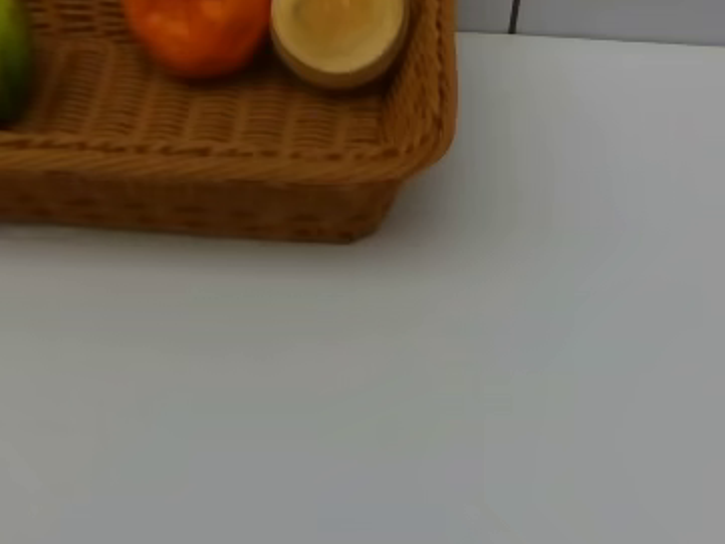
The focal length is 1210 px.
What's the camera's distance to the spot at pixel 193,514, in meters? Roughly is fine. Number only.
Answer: 0.44
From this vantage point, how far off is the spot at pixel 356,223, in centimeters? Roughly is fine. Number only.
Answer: 53
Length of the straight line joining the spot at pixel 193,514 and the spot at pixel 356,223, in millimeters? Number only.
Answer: 155
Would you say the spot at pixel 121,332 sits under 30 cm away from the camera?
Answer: No.
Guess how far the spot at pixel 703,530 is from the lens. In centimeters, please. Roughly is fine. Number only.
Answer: 44
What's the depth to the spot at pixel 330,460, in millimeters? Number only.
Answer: 456
